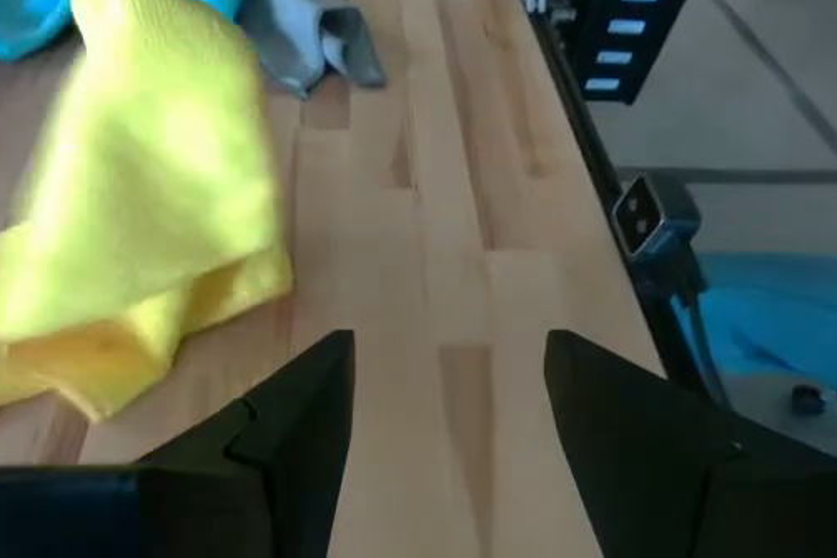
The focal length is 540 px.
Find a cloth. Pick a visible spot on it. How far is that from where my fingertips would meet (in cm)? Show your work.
Where the fingertips would meet: at (460, 357), depth ≈ 11.0 cm
Cloth: at (303, 25), depth ≈ 45.7 cm
Forward = object depth - fingertip depth = 45.7 - 11.0 = 34.7 cm
Right of the fingertips ≈ -10.1 cm
Down from the fingertips ≈ -22.1 cm
Total distance = √(forward² + right² + down²) = √(34.7² + (-10.1)² + (-22.1)²) = 42.4 cm
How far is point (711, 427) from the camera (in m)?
0.066
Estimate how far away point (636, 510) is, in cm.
7.4
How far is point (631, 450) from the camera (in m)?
0.074
